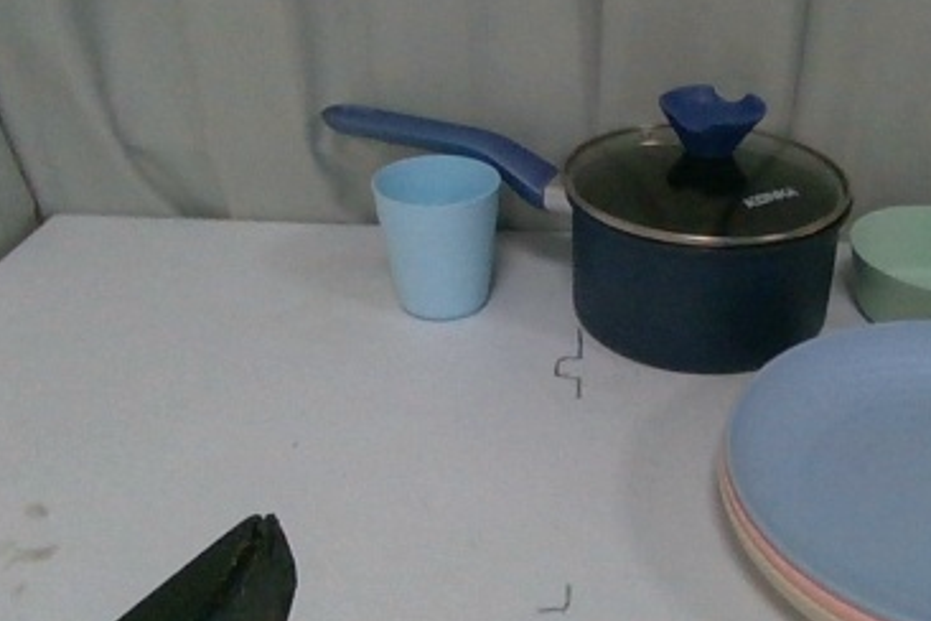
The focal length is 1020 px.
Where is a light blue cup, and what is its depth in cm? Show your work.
Location: (433, 197)
Edges: (436, 156), (436, 319)
Size in the image = 319 - 156 = 163 px
Physical size ≈ 10.2 cm
Distance = focal length * physical size / size in the image = 1020 * 10.2 / 163 = 63.8 cm
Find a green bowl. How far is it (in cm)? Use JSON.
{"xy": [927, 260], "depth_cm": 67.9}
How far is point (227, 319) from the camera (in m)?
0.627
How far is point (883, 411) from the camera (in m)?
0.529
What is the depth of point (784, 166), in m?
0.596
